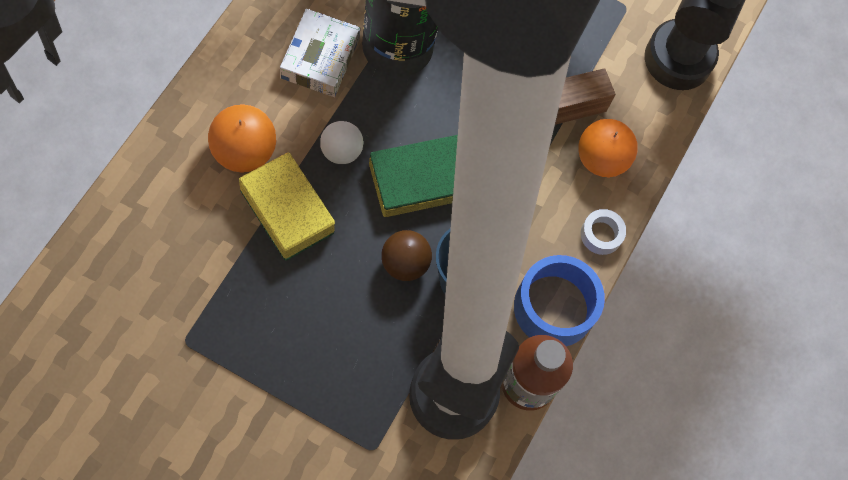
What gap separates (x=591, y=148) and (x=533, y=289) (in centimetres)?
17.7

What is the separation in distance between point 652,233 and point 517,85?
1840mm

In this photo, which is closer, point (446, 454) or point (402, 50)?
point (446, 454)

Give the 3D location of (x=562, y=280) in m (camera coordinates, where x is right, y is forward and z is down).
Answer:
(0.160, 1.322, 0.047)

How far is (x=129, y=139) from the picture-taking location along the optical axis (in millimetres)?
1333

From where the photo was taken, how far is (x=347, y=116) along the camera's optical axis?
53.83 inches

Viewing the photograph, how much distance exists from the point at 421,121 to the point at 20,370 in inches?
21.02

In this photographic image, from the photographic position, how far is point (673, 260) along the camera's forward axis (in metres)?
2.356

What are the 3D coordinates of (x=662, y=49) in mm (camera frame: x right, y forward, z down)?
(292, 1403, -233)

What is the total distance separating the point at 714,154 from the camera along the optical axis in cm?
245.2

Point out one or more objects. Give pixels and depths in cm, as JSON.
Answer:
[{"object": "bottle", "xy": [537, 372], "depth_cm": 117.2}]

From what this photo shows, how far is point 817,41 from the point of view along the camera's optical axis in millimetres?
2577

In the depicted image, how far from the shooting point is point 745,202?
241.9 centimetres

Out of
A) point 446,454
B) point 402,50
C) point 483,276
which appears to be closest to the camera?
point 483,276

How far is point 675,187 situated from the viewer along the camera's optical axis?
241.6 cm

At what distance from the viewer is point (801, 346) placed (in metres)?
2.317

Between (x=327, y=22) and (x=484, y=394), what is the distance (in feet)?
1.731

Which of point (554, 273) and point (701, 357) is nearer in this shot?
point (554, 273)
